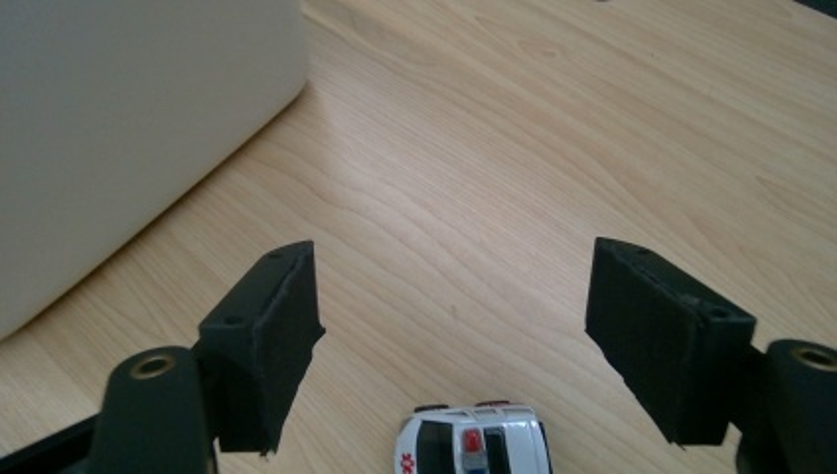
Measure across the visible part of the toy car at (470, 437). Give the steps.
True size ≈ 5.9 cm
Endpoints: (397, 437), (543, 437)
Size in pixels = 543 - 397 = 146 px
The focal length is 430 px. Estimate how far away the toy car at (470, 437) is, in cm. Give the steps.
Depth = focal length * true size / size in pixels = 430 * 5.9 / 146 = 17.4 cm
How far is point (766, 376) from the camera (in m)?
0.062
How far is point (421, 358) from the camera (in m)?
0.211
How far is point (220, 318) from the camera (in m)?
0.067
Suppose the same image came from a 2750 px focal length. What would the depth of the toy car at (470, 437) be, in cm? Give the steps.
Depth = focal length * true size / size in pixels = 2750 * 5.9 / 146 = 111.1 cm
